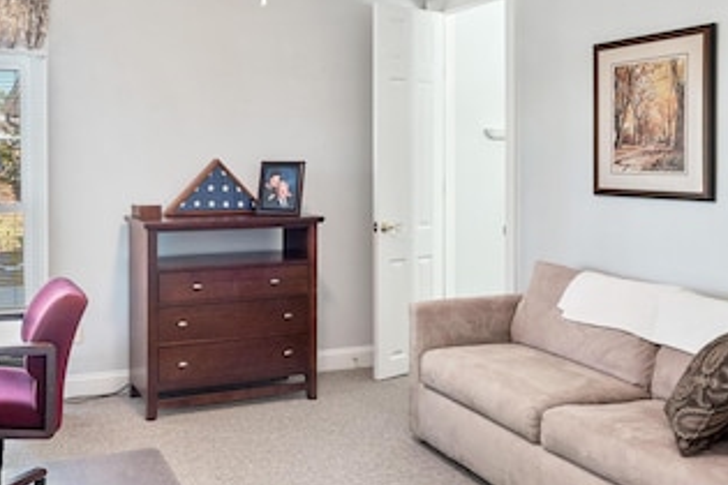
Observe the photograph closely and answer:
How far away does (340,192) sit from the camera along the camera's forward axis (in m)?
4.85

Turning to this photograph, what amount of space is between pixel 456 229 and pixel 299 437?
2040 mm

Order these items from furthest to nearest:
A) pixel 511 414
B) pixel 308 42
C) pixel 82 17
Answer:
pixel 308 42 > pixel 82 17 > pixel 511 414

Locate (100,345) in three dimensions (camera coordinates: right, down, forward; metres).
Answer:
(-1.51, 0.59, 4.21)

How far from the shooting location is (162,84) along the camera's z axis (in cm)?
418

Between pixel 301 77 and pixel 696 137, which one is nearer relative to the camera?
pixel 696 137

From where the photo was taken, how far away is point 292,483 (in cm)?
327

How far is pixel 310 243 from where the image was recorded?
4290 millimetres

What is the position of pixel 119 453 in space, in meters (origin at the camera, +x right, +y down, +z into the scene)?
(-1.14, 0.97, 3.47)

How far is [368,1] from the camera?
4.79 metres

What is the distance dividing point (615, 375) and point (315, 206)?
2056mm

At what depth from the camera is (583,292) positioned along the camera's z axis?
365cm

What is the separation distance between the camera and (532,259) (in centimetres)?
437

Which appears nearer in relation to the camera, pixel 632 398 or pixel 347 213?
pixel 632 398

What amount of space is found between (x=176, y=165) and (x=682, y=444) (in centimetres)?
285

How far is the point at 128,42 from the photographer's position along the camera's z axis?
13.3 ft

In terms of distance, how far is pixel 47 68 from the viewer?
3822 mm

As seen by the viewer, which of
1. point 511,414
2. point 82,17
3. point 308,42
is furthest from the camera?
point 308,42

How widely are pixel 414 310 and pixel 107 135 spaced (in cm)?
192

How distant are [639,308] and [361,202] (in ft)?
6.45

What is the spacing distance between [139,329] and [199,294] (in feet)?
1.29

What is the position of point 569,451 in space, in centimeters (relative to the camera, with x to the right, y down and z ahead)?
(69, 71, 288)

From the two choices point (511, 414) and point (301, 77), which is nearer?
point (511, 414)
